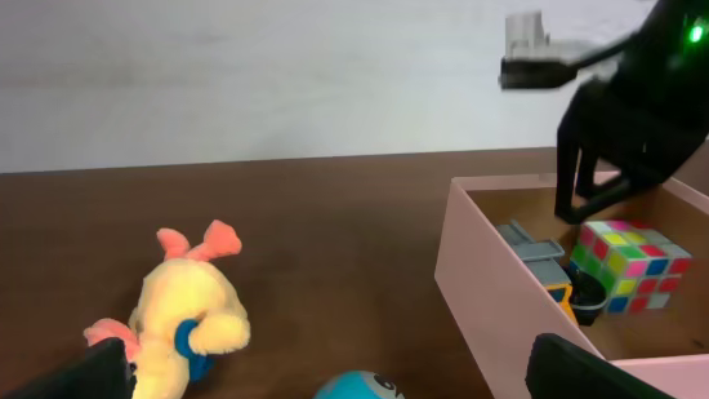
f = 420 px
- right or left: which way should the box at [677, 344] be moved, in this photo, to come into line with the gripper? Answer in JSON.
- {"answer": "left"}
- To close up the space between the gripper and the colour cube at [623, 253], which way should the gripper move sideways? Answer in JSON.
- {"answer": "right"}
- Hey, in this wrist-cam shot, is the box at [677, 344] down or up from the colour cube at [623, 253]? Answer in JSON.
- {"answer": "down"}
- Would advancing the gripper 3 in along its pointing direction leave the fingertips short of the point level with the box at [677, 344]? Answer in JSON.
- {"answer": true}
